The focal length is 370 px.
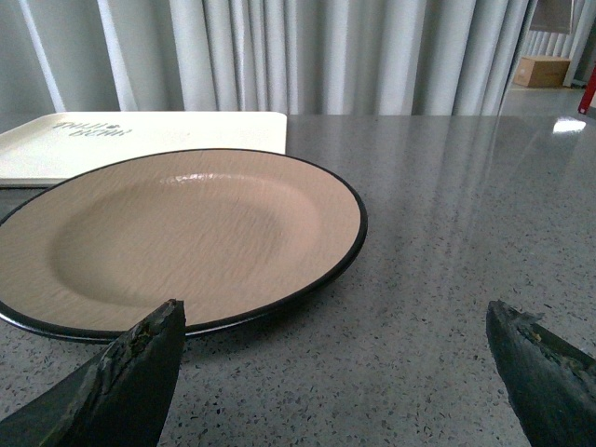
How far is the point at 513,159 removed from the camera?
471 mm

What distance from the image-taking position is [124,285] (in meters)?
0.227

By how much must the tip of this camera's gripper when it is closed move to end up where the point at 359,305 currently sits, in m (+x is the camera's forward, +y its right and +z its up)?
(0.132, 0.031, -0.026)

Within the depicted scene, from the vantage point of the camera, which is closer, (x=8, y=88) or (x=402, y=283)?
(x=402, y=283)

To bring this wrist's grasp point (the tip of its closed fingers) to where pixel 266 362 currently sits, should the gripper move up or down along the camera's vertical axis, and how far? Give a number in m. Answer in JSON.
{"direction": "down", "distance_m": 0.048}

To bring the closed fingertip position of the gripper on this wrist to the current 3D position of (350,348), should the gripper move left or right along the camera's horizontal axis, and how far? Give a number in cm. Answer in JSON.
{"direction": "right", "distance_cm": 2.1}

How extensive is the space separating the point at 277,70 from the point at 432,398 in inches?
22.12

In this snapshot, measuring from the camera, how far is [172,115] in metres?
0.624

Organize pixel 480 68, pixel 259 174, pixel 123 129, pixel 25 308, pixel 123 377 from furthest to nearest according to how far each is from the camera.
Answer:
pixel 480 68, pixel 123 129, pixel 259 174, pixel 25 308, pixel 123 377

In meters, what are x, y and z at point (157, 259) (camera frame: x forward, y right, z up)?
(0.248, -0.094, -0.021)

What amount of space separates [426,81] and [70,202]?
60.5 centimetres

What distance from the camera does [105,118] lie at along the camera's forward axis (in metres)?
0.612

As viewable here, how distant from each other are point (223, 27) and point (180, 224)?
0.429 metres

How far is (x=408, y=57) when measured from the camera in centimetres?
61.4

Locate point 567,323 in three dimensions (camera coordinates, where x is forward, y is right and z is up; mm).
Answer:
(220, 161, -57)

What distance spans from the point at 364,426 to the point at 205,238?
0.535 ft

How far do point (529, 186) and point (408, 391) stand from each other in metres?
0.316

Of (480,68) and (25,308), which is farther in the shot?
(480,68)

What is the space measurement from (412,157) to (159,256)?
34.3cm

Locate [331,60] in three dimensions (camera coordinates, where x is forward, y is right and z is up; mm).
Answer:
(625, 57, 283)

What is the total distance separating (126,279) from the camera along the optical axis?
0.231 meters

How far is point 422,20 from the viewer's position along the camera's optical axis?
0.584 meters

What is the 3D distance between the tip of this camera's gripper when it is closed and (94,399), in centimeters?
5.7

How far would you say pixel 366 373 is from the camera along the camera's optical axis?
0.188 meters

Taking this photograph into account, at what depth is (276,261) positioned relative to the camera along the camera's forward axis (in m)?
0.242

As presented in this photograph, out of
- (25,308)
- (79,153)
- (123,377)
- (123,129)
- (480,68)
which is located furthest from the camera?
(480,68)

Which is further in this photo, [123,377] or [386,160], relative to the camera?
[386,160]
